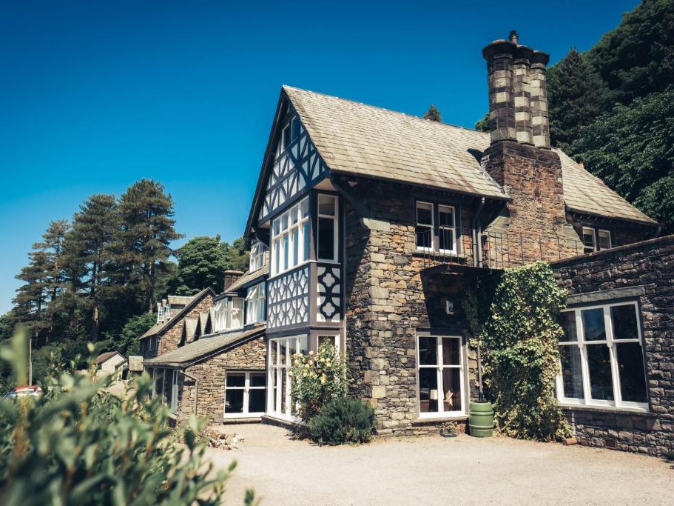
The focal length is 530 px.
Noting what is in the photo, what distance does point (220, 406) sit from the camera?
18333mm

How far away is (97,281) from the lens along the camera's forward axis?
58385 millimetres

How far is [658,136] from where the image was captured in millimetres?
24947

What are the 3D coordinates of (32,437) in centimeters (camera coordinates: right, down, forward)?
(-129, 78, 222)

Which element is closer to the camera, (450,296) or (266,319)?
(450,296)

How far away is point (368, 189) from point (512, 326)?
5.17 m

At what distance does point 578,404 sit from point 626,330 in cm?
212

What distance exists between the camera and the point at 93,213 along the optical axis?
6050 centimetres

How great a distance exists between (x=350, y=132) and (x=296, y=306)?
18.5 ft

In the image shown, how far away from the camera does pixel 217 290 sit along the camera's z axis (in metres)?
58.2

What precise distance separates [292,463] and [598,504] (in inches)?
222

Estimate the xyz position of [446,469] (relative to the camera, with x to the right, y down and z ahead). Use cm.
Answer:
(199, 394, 979)

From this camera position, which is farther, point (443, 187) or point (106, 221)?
point (106, 221)

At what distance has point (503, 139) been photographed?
16459 millimetres

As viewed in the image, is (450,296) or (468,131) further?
(468,131)

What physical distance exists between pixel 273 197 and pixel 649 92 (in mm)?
23536

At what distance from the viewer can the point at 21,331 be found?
1.59m

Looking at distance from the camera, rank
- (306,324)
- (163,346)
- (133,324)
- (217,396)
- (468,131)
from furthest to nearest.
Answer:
(133,324) > (163,346) > (468,131) > (217,396) > (306,324)

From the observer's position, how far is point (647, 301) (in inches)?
430

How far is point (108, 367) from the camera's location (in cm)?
5409

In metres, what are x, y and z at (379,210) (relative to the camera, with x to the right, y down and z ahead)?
(1.12, -1.13, 14.29)

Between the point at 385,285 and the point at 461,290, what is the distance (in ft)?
8.10

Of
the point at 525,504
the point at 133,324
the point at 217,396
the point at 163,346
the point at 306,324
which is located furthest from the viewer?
the point at 133,324
